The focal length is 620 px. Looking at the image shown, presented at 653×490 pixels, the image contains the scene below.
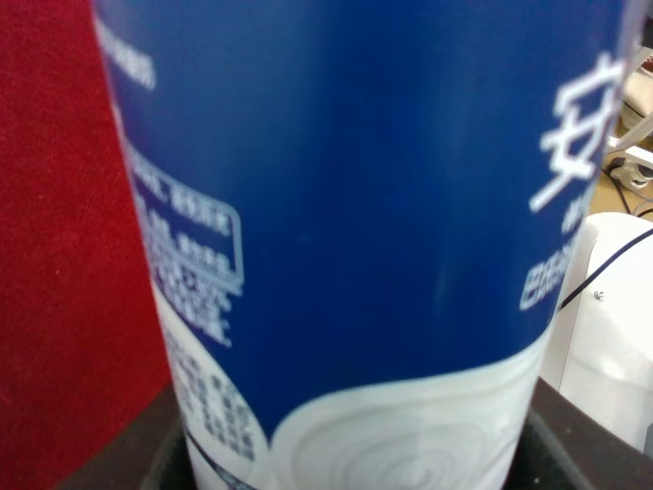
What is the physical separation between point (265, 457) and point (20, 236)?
36.4 centimetres

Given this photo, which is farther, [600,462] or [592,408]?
[592,408]

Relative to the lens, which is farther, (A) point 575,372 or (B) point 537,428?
(A) point 575,372

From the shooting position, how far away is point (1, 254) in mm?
379

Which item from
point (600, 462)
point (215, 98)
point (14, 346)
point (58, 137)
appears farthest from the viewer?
point (58, 137)

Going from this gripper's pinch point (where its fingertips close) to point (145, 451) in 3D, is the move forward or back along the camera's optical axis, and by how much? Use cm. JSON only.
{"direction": "back", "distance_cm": 4.1}

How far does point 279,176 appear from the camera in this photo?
54 millimetres

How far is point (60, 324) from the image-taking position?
371mm

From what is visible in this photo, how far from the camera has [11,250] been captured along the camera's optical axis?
14.98 inches

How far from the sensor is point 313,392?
0.06 m

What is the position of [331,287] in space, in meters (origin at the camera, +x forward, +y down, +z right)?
(0.058, 0.004, 0.000)

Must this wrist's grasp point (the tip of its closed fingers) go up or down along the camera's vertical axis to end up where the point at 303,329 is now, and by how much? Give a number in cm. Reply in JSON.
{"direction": "up", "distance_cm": 2.0}

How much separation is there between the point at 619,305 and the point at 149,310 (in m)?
0.30

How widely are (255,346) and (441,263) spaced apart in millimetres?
20

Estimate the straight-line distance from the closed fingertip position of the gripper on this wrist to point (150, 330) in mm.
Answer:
278

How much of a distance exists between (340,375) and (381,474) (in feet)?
0.05

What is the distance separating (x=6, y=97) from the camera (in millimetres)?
408

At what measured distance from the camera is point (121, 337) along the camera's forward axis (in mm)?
372

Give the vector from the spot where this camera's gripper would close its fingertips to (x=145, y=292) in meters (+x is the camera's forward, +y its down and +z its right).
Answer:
(0.261, 0.000, -0.116)

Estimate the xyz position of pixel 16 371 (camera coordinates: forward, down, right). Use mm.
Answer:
(361, 72, -180)

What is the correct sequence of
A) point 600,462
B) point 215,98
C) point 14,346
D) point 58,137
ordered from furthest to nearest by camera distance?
point 58,137 → point 14,346 → point 600,462 → point 215,98

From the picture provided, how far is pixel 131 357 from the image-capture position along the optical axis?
0.37 metres

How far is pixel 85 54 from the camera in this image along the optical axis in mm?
422

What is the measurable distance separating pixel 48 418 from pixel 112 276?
0.287 ft

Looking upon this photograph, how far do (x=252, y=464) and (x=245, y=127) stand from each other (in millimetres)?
39

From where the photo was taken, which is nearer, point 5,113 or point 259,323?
point 259,323

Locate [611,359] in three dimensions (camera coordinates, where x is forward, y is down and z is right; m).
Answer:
(0.394, 0.071, 0.177)
